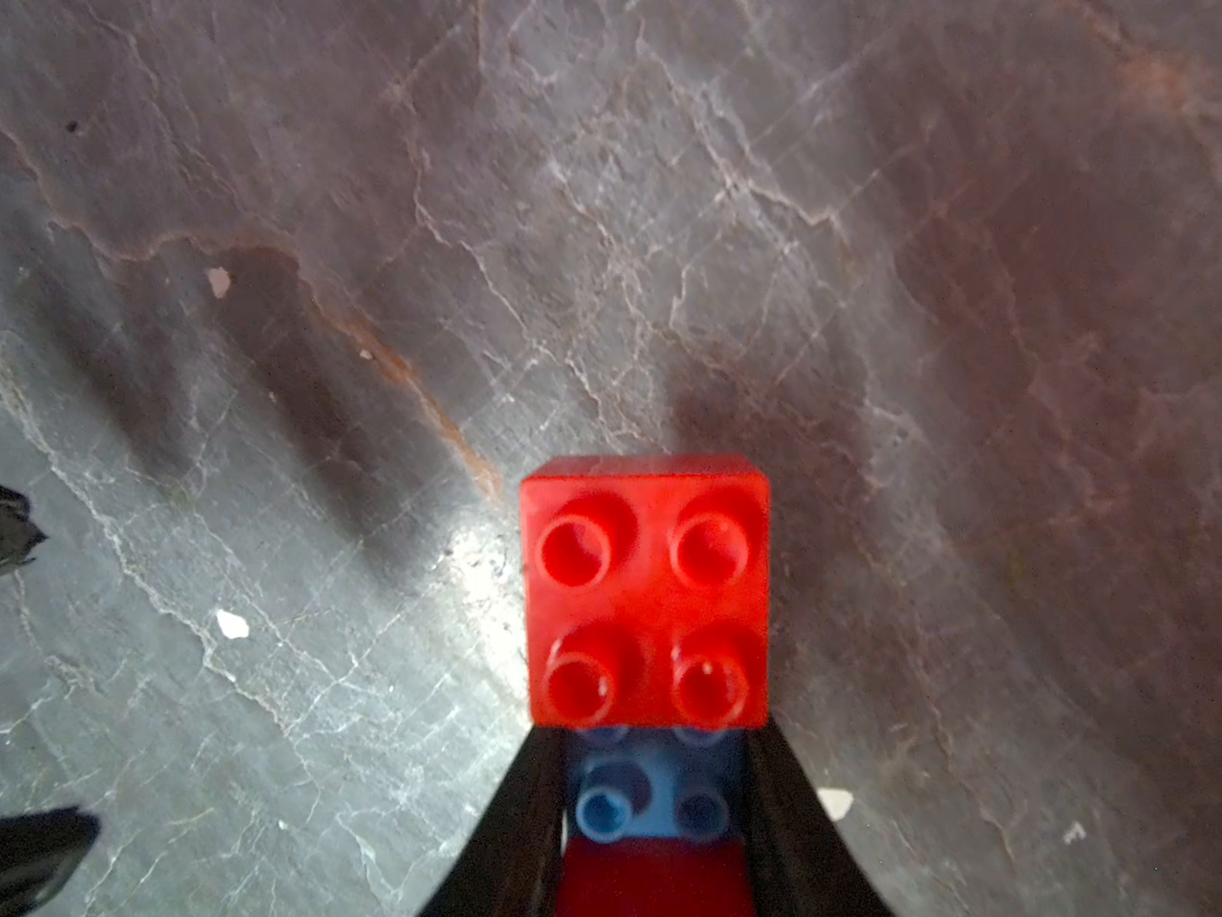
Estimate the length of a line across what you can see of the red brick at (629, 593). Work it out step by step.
Actual size ~ 3.2 cm
Edges: (524, 594), (768, 593)
Size in the image = sqrt((768 - 524)**2 + (594 - 593)**2) = 244 px
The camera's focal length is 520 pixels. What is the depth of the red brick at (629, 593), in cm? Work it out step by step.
Depth = focal length * actual size / size in the image = 520 * 3.2 / 244 = 6.8 cm
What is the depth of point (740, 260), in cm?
11.7
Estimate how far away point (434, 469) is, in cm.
12.5
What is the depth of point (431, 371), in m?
0.122
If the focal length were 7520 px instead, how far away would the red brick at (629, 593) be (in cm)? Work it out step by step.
Depth = focal length * actual size / size in the image = 7520 * 3.2 / 244 = 98.6 cm
